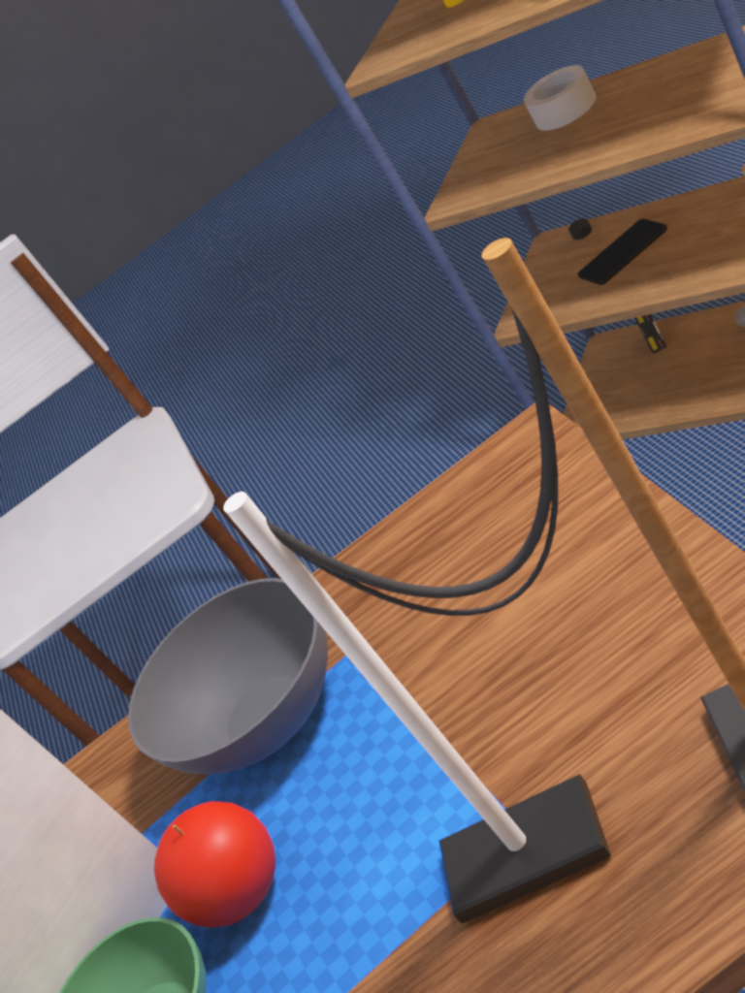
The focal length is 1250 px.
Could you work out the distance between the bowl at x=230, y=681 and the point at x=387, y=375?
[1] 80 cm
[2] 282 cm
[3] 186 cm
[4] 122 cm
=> 3
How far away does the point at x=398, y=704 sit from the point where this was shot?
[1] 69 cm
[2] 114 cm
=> 1
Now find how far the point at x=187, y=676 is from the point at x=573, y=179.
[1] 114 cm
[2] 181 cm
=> 1
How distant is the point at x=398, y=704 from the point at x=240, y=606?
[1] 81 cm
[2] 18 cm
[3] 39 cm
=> 3
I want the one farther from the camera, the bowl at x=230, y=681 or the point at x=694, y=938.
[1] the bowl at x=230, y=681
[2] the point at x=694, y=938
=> 1
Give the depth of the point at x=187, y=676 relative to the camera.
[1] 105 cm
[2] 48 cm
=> 1
